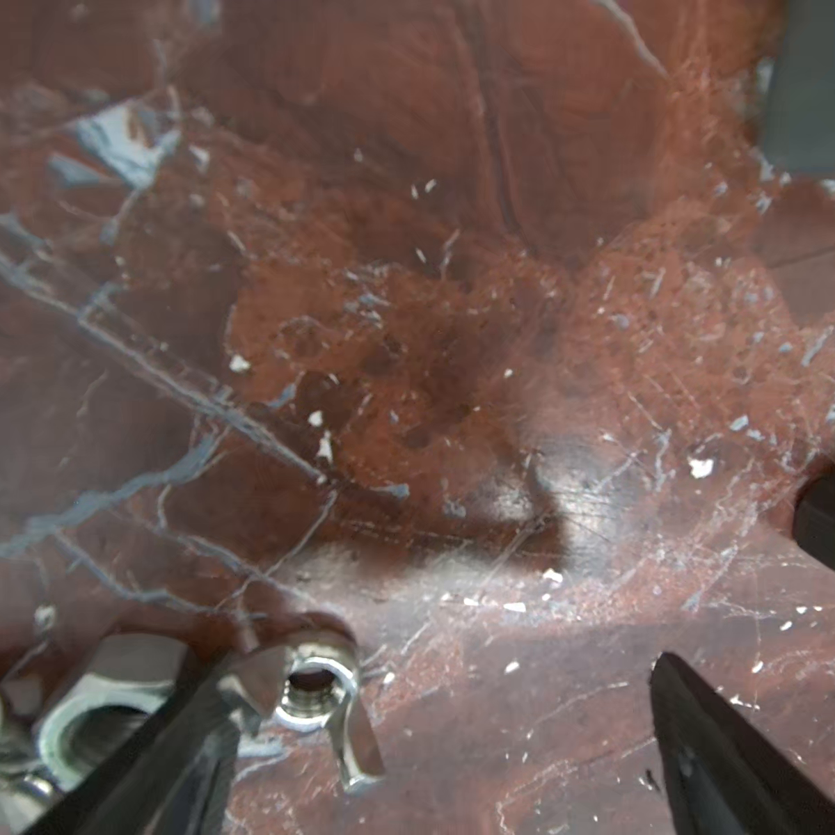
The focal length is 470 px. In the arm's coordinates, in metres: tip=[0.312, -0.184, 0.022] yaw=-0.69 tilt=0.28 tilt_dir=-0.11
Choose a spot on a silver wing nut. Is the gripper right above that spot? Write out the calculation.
Silver wing nut: at (344, 694)
Where the gripper would land: (433, 631)
Offset right in the image ≈ -0.020 m
Offset up in the image ≈ -0.010 m
Image right, in the arm's axes = (cos(yaw), sin(yaw)) = (cos(-0.69), sin(-0.69)) = (0.771, -0.637)
Image up, in the arm's axes = (-sin(yaw), cos(yaw)) = (0.637, 0.771)
Move = offset right × image right + offset up × image up = -0.020 × (0.771, -0.637) + (-0.010) × (0.637, 0.771) = (-0.022, 0.005) m
Goal = tip + move = (0.312, -0.184) + (-0.022, 0.005) = (0.290, -0.179) m
Length of the move = √((-0.022)² + 0.005²) = 0.023 m
Lined up (within 0.02 m)? 0.023 ≥ 0.02, so no
